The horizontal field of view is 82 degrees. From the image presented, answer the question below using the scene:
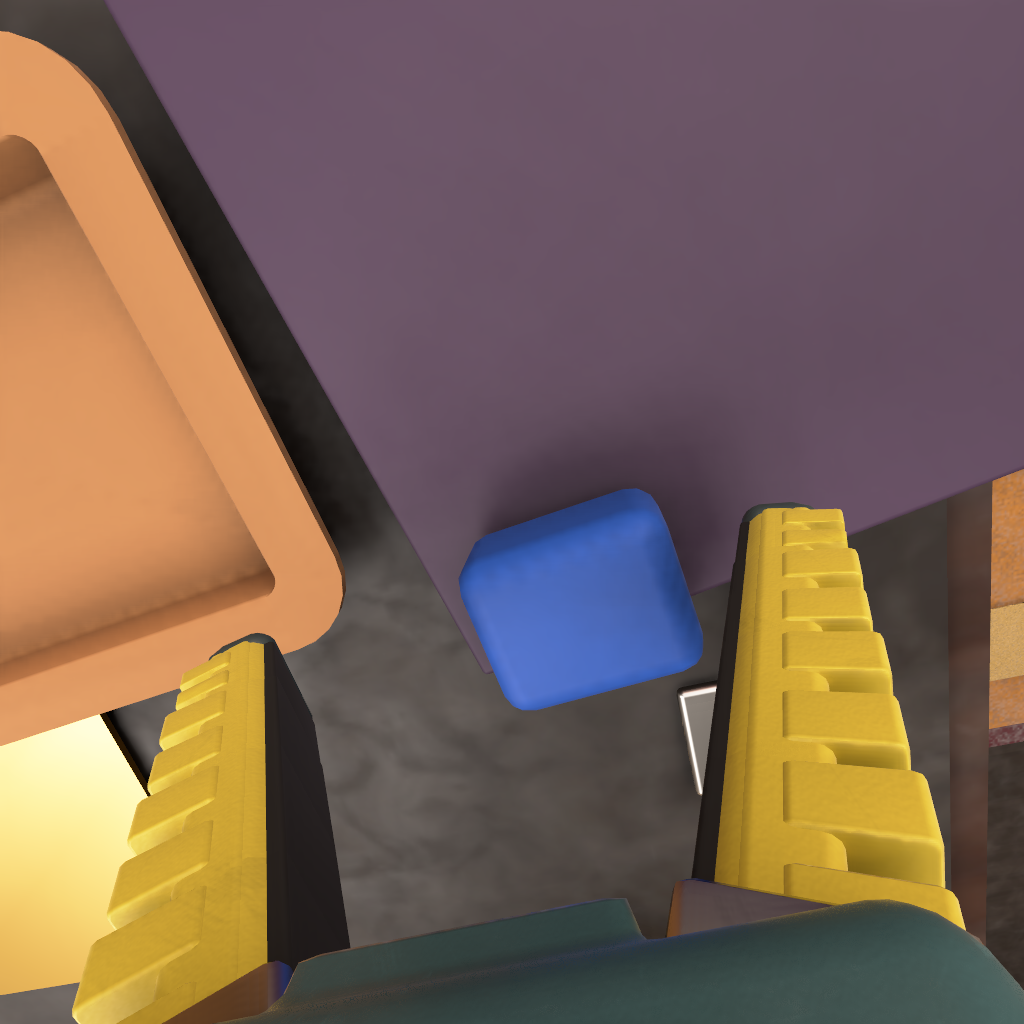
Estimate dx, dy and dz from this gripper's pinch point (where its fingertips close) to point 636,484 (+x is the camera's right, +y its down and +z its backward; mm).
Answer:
(37, -34, -36)

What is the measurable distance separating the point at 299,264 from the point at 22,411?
13.0 centimetres

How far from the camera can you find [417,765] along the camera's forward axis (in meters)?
0.27

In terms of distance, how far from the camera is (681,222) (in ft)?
0.50

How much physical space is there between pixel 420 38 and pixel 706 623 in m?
0.21

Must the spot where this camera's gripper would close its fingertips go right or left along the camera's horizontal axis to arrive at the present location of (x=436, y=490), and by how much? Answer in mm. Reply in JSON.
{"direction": "left", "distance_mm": 23}

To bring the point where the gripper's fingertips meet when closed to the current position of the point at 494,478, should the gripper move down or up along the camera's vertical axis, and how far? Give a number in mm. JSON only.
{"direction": "up", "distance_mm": 36}

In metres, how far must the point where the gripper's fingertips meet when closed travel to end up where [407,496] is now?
0.06

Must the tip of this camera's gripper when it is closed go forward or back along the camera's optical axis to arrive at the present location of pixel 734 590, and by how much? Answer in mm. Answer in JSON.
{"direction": "back", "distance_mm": 35}

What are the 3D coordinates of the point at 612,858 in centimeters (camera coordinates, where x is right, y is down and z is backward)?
(4.9, 16.8, -28.4)

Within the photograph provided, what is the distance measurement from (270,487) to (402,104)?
0.375 feet

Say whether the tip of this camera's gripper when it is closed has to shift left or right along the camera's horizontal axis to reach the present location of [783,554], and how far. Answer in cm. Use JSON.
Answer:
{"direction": "right", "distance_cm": 4.8}

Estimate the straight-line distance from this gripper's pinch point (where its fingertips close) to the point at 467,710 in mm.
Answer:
135

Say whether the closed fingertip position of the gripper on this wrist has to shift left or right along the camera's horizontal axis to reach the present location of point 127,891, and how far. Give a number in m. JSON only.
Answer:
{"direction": "left", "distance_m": 0.049}

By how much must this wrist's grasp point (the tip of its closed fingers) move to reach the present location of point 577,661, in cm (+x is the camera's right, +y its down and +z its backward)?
(1.7, 1.3, -1.7)

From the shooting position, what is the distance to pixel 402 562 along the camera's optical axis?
234mm

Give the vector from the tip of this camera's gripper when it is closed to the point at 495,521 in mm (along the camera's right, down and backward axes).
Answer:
(-5, -23, -44)

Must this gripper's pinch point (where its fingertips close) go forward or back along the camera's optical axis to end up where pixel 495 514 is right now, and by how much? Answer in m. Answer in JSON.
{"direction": "forward", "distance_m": 0.043}

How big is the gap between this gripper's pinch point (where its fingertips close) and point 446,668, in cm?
12.2

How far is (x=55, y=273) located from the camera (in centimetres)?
19.6
